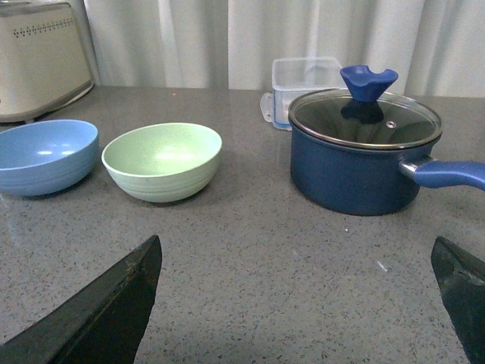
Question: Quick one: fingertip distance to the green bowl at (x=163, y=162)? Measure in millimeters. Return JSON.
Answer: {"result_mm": 355}

